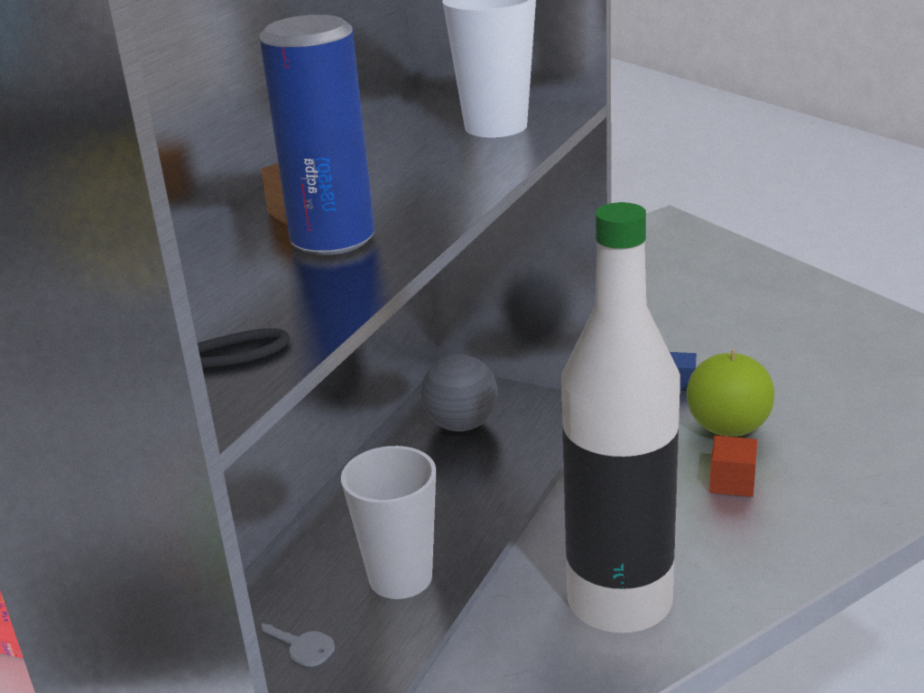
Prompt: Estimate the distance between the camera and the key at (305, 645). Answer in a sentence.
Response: The key at (305, 645) has a depth from the camera of 810 millimetres.

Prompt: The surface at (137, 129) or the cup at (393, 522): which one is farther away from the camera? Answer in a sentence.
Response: Measured from the camera, the farther of the surface at (137, 129) and the cup at (393, 522) is the cup at (393, 522).

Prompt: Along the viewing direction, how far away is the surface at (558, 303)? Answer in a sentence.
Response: From where the picture was taken, the surface at (558, 303) is about 1035 millimetres away.

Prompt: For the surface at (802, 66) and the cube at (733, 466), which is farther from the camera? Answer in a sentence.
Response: Of the surface at (802, 66) and the cube at (733, 466), the more distant from the viewpoint is the surface at (802, 66).

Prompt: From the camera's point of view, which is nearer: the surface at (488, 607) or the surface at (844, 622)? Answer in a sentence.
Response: Weighing the surface at (488, 607) against the surface at (844, 622) for camera distance, the nearer is the surface at (488, 607).

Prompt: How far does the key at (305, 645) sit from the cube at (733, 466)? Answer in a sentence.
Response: The distance of the cube at (733, 466) from the key at (305, 645) is about 361 millimetres.

